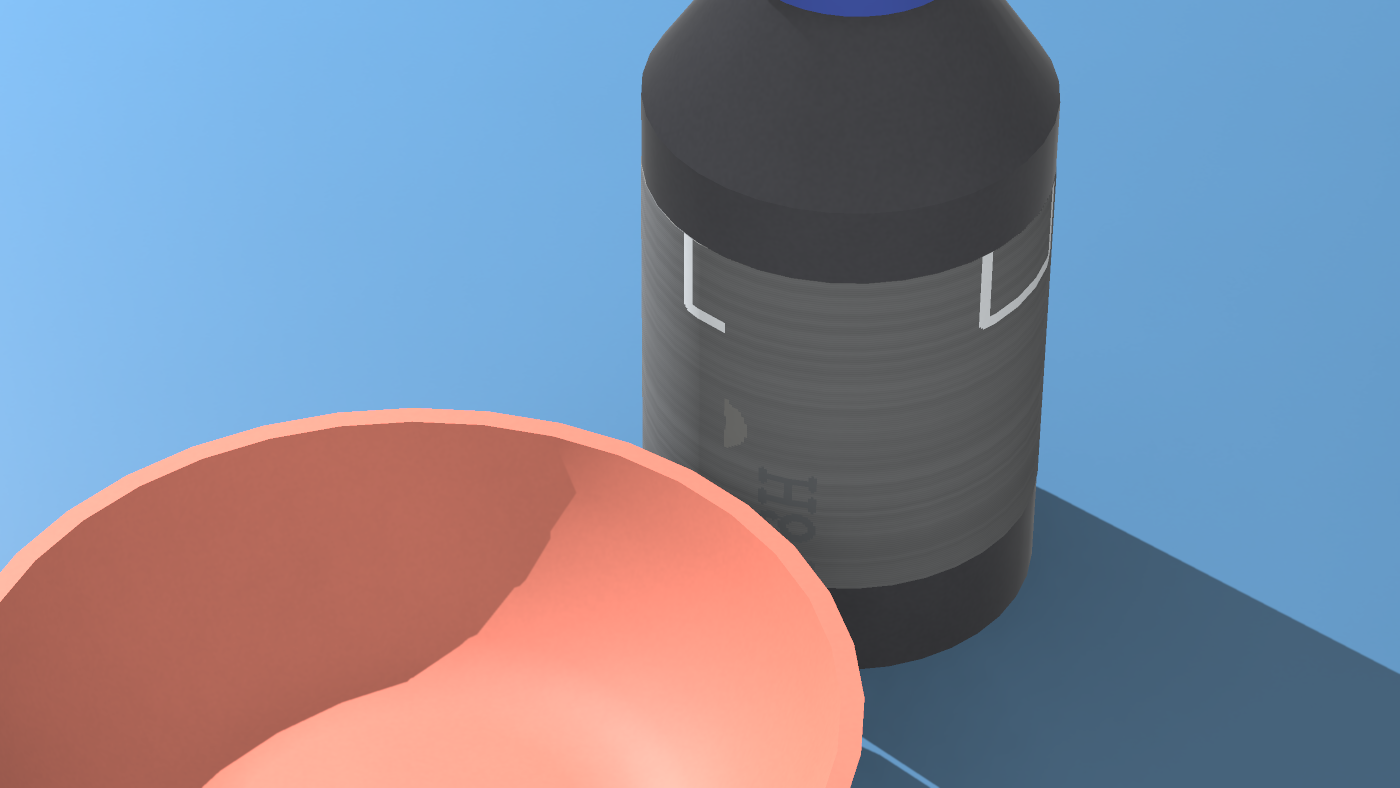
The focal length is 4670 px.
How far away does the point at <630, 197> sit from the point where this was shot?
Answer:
about 729 mm
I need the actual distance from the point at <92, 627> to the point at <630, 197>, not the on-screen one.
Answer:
about 141 mm
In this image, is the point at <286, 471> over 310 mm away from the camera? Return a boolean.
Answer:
true
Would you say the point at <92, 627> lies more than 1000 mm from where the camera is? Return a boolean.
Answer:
false
